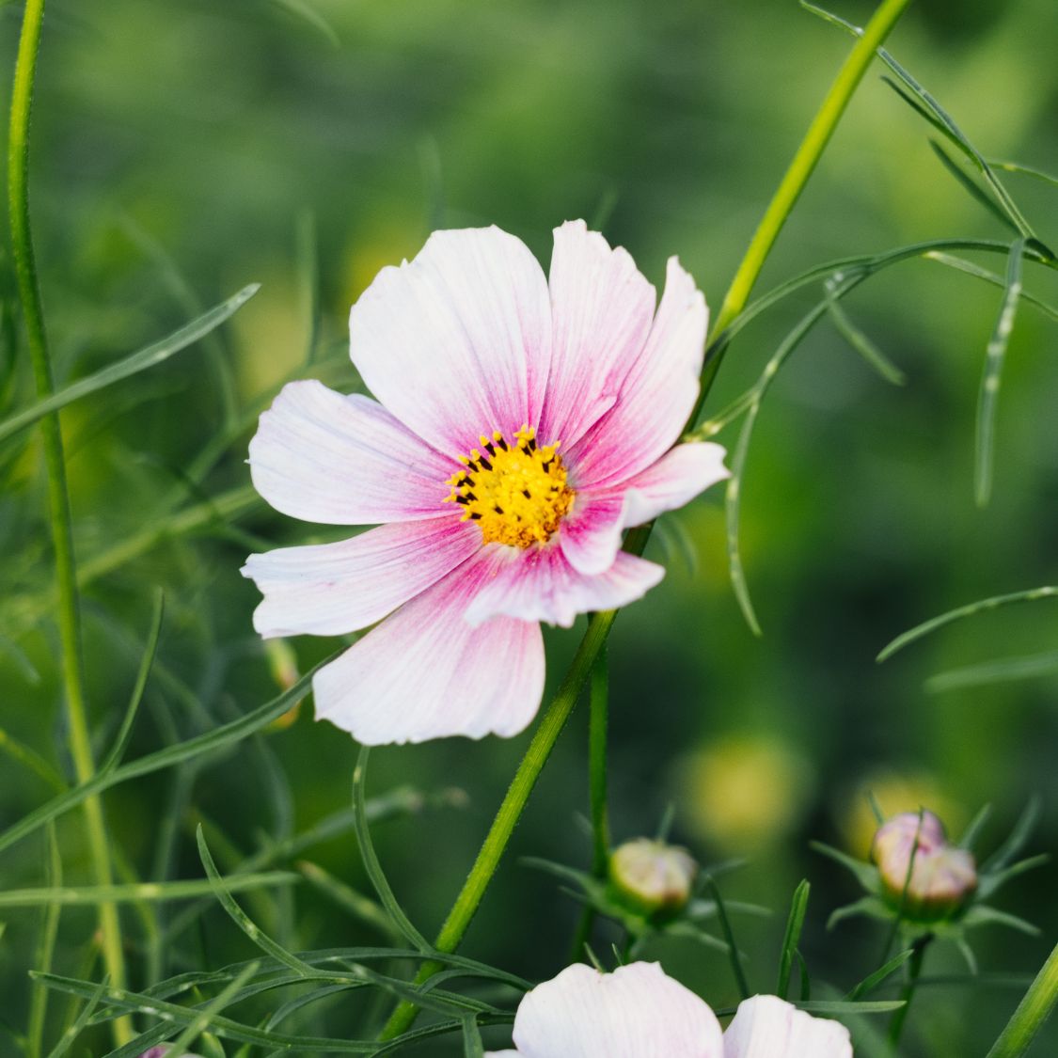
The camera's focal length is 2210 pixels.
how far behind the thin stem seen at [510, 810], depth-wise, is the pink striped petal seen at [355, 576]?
about 46 millimeters
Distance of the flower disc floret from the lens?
about 322 millimeters
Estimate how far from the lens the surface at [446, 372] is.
about 320 millimeters
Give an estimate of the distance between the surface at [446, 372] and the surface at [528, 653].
about 57 millimeters
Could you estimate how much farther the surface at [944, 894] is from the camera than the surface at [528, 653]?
about 66 millimeters
